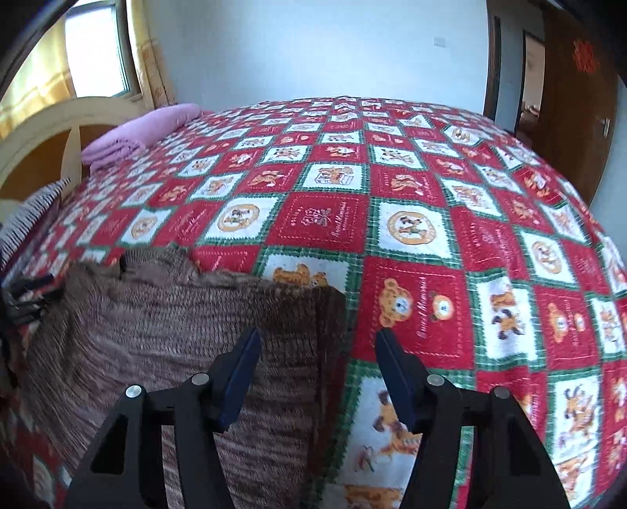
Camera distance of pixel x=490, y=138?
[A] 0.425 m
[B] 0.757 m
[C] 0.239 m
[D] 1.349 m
A
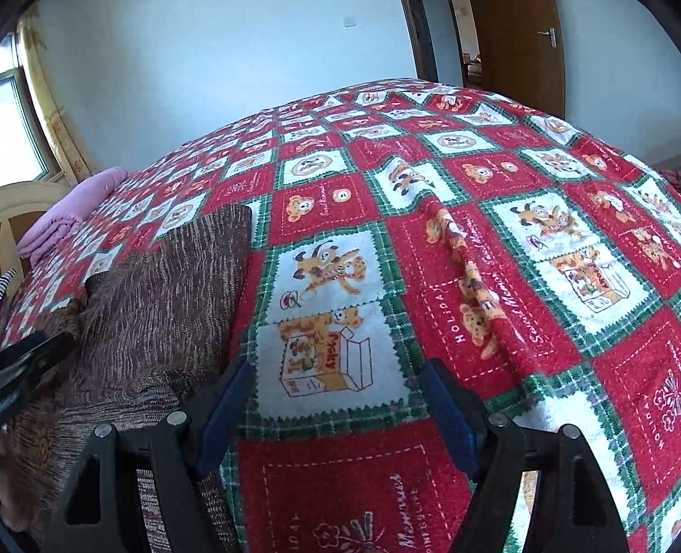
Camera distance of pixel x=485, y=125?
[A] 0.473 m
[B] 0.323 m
B
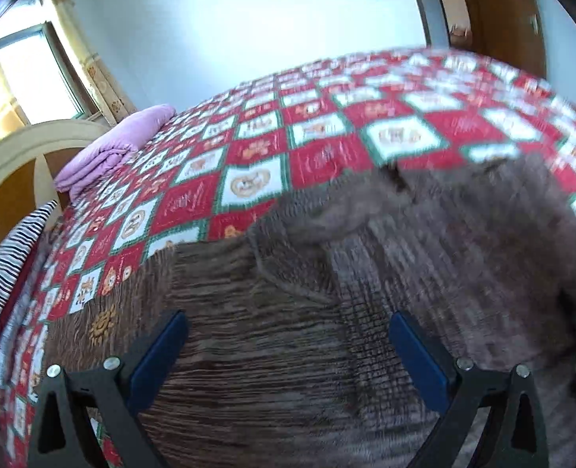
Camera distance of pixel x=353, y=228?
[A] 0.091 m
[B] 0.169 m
B
